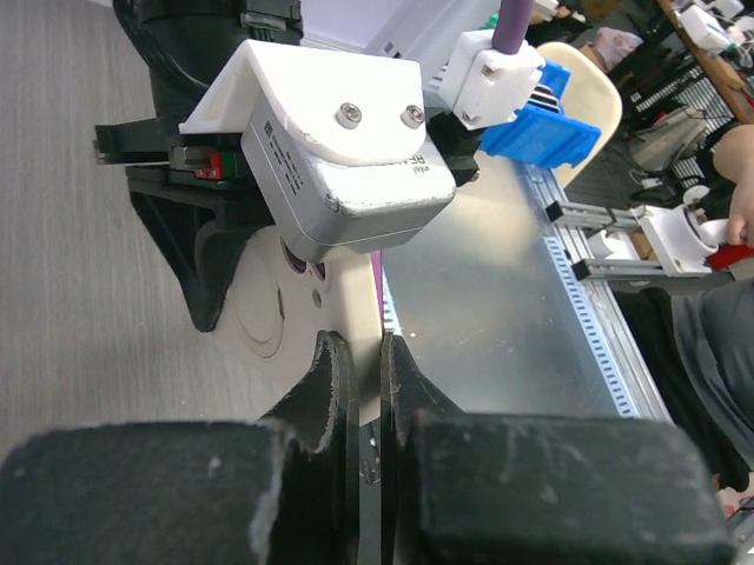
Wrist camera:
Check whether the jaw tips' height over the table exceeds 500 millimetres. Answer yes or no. No.
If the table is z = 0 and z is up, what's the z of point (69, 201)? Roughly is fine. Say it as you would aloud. Zero millimetres.
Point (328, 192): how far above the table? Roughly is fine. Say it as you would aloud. Three hundred thirty-five millimetres.
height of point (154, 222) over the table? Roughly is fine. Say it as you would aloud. Two hundred twelve millimetres.
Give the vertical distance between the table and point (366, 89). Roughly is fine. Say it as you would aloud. Three hundred forty-three millimetres.
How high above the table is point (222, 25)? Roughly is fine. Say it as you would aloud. Three hundred four millimetres.
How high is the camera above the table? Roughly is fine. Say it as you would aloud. Four hundred five millimetres.
